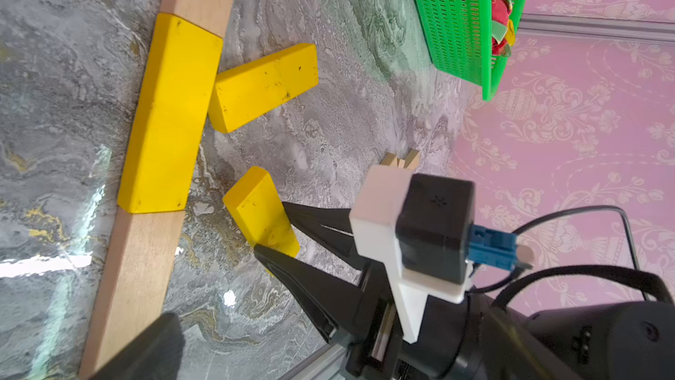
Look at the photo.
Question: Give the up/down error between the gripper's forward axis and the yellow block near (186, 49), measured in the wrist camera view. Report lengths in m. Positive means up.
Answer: 0.06

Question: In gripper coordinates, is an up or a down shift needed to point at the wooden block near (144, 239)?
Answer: down

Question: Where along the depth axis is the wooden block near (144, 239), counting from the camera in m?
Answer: 0.16

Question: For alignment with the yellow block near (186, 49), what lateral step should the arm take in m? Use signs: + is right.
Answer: -0.07

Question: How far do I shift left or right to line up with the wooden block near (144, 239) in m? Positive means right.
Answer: -0.10

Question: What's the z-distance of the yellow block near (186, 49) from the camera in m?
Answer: 0.15

